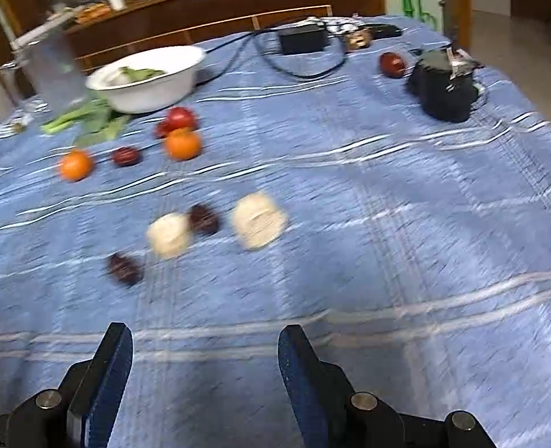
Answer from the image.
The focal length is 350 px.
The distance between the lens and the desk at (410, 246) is 8.4 inches.
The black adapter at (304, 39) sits 18.2 inches from the camera.
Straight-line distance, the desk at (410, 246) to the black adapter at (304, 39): 14.8 inches.
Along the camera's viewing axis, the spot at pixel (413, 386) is 6.1 inches out.
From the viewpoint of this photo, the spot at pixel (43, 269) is 9.7 inches away.
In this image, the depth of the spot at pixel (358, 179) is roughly 10.3 inches.
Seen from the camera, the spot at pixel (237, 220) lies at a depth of 8.7 inches.
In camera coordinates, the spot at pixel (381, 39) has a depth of 18.8 inches.
